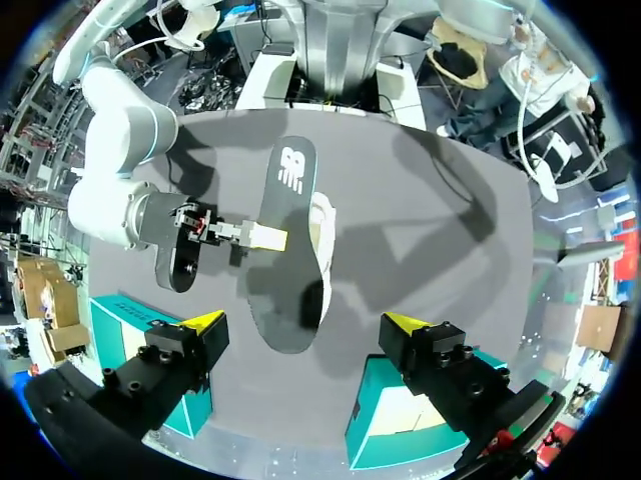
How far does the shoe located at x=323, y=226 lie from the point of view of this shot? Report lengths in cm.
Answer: 39.4 cm
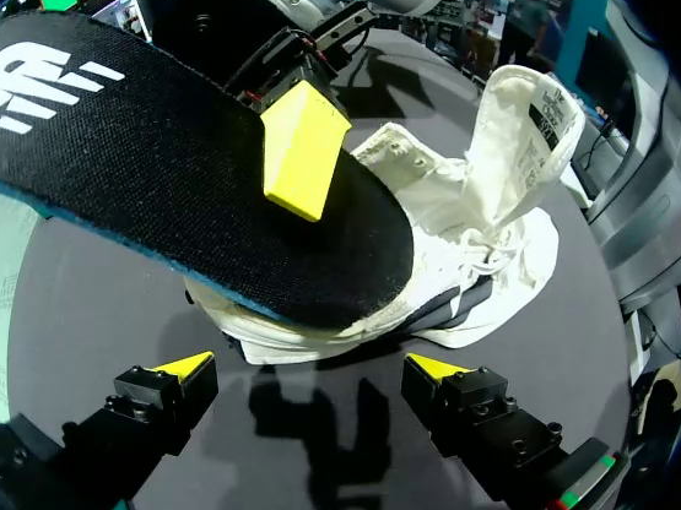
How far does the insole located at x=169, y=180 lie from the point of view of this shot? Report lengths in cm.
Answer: 4.9 cm
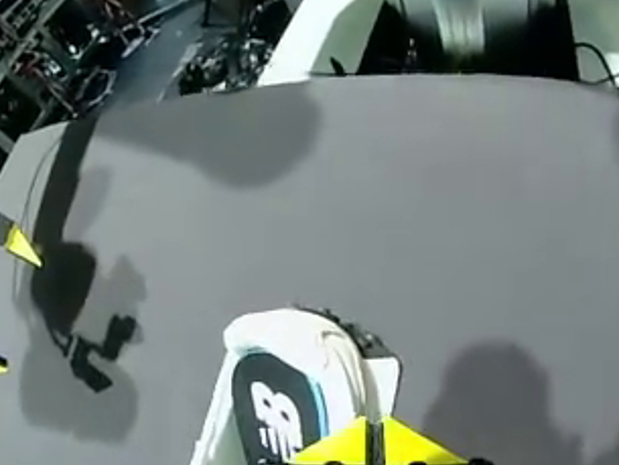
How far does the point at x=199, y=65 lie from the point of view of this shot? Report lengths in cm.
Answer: 179.3 cm
